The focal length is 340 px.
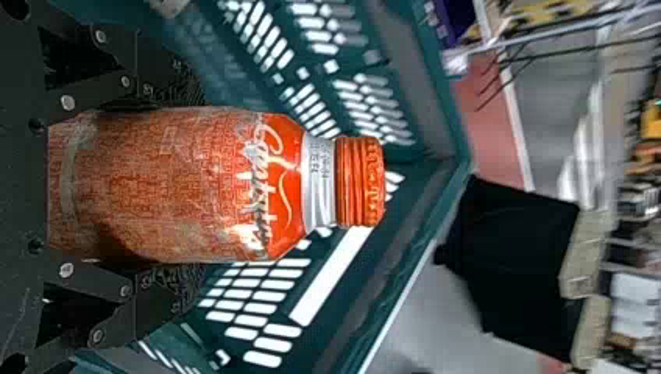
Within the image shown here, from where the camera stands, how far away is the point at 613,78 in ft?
16.129

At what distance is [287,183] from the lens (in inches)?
5.17

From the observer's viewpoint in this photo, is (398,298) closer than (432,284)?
Yes

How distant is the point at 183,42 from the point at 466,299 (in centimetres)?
342.4

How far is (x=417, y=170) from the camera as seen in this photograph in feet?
1.175

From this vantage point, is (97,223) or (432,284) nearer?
(97,223)

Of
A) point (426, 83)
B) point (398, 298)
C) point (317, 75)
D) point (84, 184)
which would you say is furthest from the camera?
point (317, 75)

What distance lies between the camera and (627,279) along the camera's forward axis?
3.649 metres

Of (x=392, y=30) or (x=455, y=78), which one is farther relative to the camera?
(x=455, y=78)

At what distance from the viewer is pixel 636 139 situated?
527.7cm

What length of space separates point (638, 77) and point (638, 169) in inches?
57.70

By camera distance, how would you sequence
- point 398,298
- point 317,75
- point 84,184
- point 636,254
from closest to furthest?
point 84,184 < point 398,298 < point 317,75 < point 636,254

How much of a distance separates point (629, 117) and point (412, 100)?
22.923ft

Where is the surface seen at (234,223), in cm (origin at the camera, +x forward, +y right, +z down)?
(12.6, -3.6, 1.4)

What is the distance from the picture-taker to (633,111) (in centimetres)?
530.1

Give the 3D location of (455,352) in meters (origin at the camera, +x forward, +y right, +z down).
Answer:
(3.177, 1.188, 1.588)

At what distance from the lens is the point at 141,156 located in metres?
0.131

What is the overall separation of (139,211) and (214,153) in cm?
3.8

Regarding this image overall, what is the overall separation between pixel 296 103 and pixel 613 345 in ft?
17.068

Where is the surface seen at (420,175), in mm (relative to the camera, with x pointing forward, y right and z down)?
(348, 92, -11)

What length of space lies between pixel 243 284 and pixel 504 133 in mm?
3638

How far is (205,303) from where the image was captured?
1.234 ft

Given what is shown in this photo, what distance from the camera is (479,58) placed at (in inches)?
110.02
